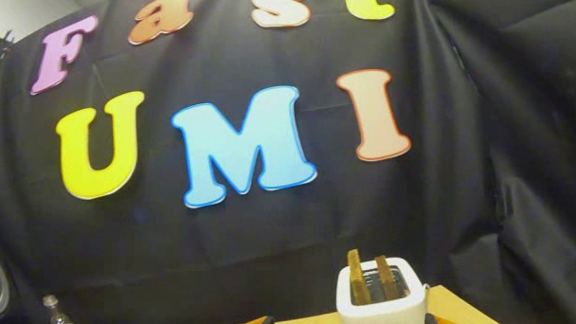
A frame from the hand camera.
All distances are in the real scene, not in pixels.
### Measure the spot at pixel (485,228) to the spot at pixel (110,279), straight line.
41.5 inches

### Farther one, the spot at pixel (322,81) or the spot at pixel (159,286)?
the spot at pixel (322,81)

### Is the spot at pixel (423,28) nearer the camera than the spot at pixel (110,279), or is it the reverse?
the spot at pixel (110,279)

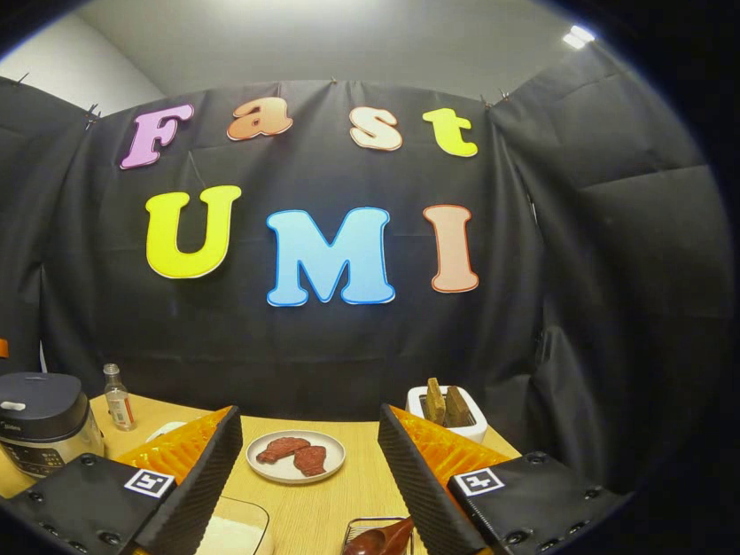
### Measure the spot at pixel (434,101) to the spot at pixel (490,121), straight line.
10.4 inches

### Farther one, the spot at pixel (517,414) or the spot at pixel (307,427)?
the spot at pixel (517,414)

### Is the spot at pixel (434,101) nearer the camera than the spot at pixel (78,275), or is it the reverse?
the spot at pixel (78,275)

